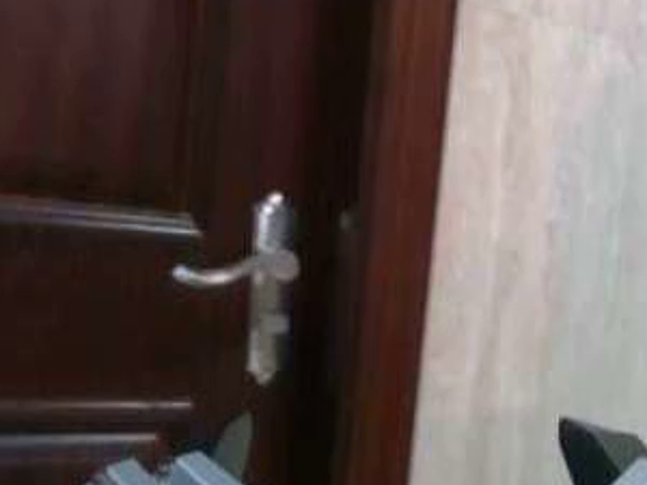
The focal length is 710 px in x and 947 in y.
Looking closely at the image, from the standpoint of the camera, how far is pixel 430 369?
0.695 m

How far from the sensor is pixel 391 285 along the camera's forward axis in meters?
0.645

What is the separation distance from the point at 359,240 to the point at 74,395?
0.288m

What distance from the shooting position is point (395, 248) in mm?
643

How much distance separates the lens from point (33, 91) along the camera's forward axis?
2.102 ft

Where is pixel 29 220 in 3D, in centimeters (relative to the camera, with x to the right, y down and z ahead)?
(-26.0, -1.5, 64.5)

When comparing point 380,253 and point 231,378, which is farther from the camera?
point 231,378

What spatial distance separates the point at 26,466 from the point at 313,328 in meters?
0.282

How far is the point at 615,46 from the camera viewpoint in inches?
28.53

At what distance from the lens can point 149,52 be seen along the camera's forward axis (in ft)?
2.189

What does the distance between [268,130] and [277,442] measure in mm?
244

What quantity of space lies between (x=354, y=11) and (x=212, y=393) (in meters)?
0.318

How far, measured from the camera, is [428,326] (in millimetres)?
687

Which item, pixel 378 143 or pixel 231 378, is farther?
pixel 231 378

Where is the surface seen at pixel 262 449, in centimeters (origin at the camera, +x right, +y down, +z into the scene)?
(-6.1, 16.1, 74.4)

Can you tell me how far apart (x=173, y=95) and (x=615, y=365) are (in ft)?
1.719

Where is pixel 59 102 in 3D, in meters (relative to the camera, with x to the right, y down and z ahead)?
(-0.236, -0.095, 0.649)

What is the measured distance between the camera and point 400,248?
643 millimetres

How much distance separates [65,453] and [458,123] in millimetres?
439

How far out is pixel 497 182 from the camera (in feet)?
2.280

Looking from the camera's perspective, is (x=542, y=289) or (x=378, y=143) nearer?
(x=378, y=143)
